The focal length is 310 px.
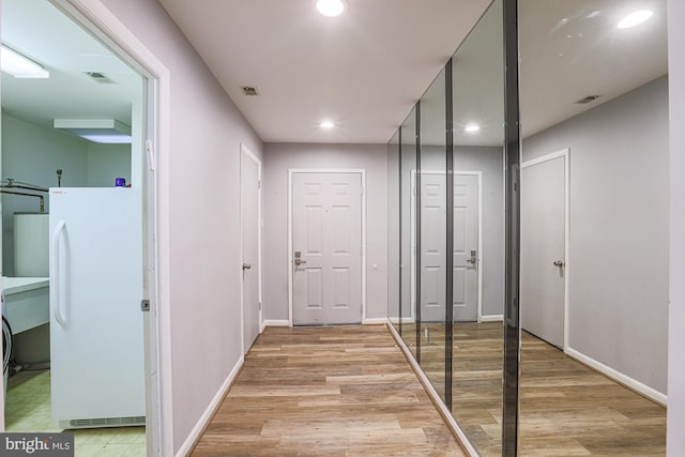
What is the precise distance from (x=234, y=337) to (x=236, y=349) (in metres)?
0.13

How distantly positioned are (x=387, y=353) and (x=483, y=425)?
5.43ft

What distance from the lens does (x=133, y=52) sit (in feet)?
4.38

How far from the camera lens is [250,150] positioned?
3.39m

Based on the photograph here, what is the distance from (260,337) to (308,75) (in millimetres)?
2971

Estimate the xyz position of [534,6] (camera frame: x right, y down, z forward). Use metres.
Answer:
(0.76, -0.88, 1.21)

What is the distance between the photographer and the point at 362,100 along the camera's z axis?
107 inches

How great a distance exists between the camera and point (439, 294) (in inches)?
88.7

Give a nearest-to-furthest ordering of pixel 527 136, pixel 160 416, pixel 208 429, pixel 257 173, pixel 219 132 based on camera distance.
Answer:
pixel 527 136 < pixel 160 416 < pixel 208 429 < pixel 219 132 < pixel 257 173

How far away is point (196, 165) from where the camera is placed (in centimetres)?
196

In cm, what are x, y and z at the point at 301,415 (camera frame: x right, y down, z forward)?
(-29, 134, 219)

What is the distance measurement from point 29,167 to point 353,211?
347cm

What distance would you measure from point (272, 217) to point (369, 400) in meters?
2.57

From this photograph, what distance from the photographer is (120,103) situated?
2656 mm

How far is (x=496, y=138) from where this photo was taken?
150 centimetres

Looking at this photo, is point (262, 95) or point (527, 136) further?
point (262, 95)

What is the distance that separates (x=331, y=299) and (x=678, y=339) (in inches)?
145

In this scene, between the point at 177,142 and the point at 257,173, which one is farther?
the point at 257,173

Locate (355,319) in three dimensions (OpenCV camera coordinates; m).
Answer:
(0.18, 1.25, 4.21)

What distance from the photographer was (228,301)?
260 cm

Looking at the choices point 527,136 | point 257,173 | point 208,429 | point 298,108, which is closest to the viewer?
point 527,136

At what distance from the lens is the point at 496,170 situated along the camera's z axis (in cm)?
149
